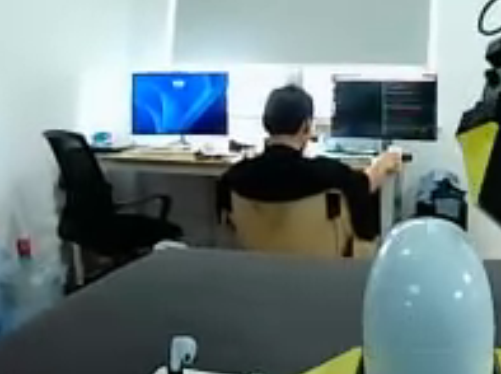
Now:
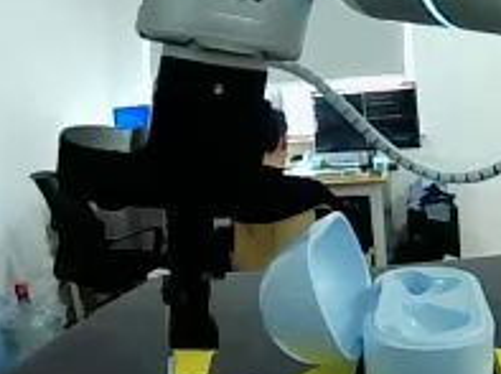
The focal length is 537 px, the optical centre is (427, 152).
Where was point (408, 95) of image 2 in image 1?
[428, 87]
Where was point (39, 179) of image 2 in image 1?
[51, 137]
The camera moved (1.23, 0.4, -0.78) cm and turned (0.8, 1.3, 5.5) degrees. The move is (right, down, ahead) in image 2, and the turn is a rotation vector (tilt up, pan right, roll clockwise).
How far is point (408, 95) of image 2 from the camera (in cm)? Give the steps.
In image 1: (428, 87)
Lens distortion: small
Corrected for the turn = (428, 87) rotated by (-0.8, -1.3, -5.5) degrees = (410, 95)
Shift in x = 410 - 408 = 2 px, too small to triangulate
Depth ~ 265.9 cm
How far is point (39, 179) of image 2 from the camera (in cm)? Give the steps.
In image 1: (51, 137)
Lens distortion: too large to triangulate
Depth ~ 178.5 cm
